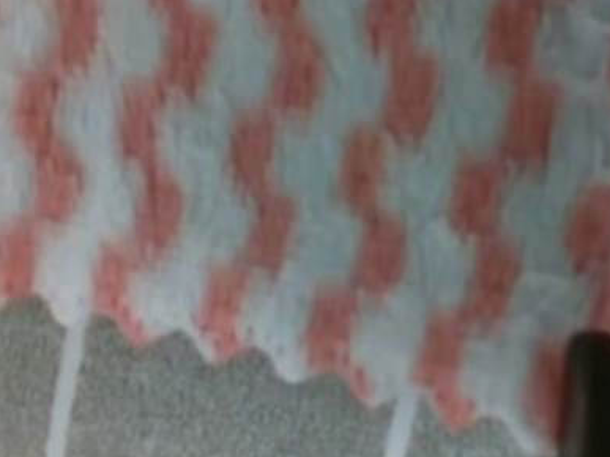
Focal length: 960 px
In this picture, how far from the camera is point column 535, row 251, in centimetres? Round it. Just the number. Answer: 12
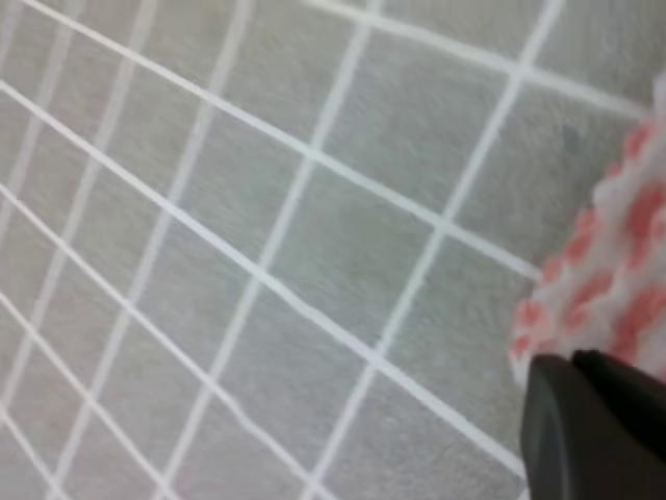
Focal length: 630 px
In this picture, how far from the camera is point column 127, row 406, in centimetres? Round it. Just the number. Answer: 22
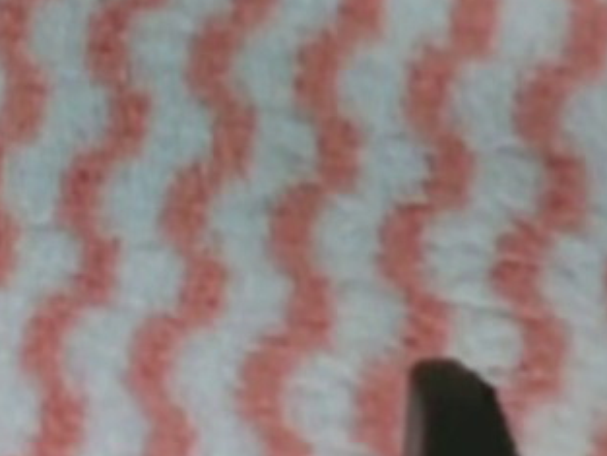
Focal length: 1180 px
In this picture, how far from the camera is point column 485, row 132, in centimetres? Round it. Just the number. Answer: 17
